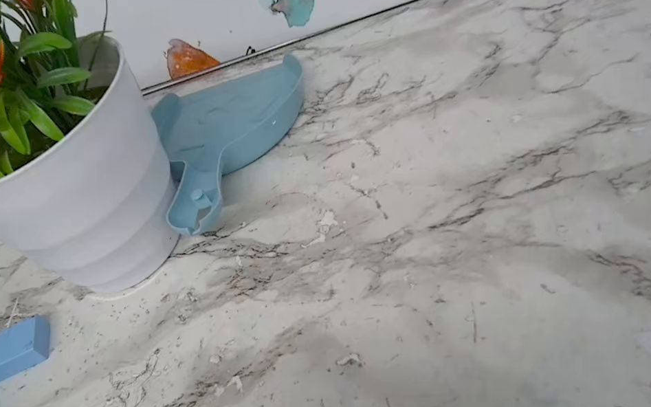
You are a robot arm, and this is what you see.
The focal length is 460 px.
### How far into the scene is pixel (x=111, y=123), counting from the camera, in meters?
0.231 m.

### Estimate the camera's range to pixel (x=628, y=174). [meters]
0.278 m.

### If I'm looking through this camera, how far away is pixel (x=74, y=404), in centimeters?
24.6 cm.

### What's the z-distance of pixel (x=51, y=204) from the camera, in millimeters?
219 mm.

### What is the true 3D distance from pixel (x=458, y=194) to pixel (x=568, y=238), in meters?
0.060 m.

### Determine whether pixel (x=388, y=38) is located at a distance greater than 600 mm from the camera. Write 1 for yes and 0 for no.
0

